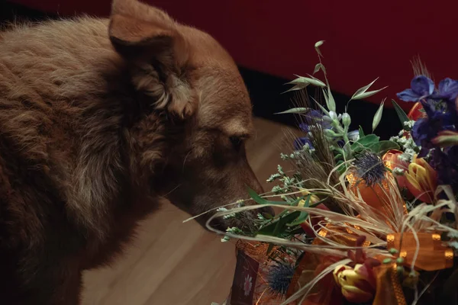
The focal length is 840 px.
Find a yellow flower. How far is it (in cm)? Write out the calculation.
Pixel: (421, 180)
Endpoints: (415, 155), (428, 203)
Size in the image = √((428 − 415)² + (203 − 155)²) = 50 px
Actual size ≈ 5.3 cm
Depth = focal length × actual size ÷ size in the image = 840 × 5.3 ÷ 50 = 89.0 cm
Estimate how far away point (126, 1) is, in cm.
123.2
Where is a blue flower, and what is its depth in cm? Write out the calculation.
Pixel: (430, 126)
Endpoints: (415, 143), (443, 112)
Size in the image = √((443 − 415)² + (143 − 112)²) = 42 px
Actual size ≈ 4.4 cm
Depth = focal length × actual size ÷ size in the image = 840 × 4.4 ÷ 42 = 88.0 cm
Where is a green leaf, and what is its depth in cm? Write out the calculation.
Pixel: (278, 225)
Endpoints: (256, 234), (300, 212)
Size in the image = √((300 − 256)² + (234 − 212)²) = 49 px
Actual size ≈ 5.5 cm
Depth = focal length × actual size ÷ size in the image = 840 × 5.5 ÷ 49 = 94.3 cm
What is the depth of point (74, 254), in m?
1.209
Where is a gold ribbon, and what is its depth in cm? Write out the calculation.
Pixel: (424, 250)
Endpoints: (386, 238), (453, 261)
Size in the image = √((453 − 386)² + (261 − 238)²) = 71 px
Actual size ≈ 7.2 cm
Depth = focal length × actual size ÷ size in the image = 840 × 7.2 ÷ 71 = 85.2 cm
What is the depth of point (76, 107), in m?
1.165
